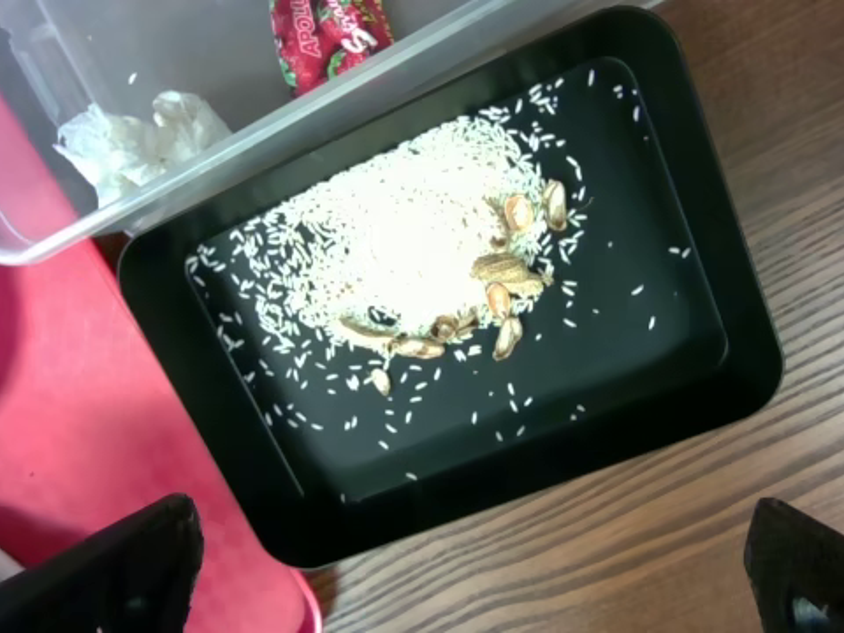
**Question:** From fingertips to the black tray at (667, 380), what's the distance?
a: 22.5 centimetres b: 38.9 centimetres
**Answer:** a

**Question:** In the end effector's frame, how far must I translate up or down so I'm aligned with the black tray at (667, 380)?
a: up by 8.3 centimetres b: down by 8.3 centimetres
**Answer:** b

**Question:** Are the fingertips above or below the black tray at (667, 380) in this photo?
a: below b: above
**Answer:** a

